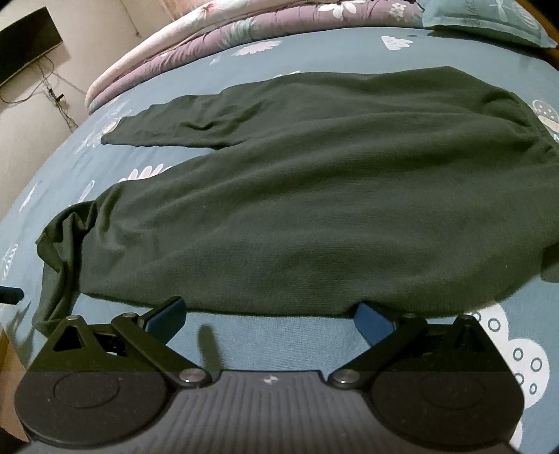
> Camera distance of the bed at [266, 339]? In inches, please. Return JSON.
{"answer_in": 5.7}
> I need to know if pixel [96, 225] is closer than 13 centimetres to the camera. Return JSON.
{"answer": false}
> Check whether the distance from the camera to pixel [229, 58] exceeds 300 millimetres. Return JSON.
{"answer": true}
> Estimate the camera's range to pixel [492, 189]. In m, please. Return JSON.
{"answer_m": 0.130}
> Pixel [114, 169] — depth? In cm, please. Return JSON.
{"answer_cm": 37.7}
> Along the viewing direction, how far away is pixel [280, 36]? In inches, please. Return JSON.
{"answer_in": 25.6}
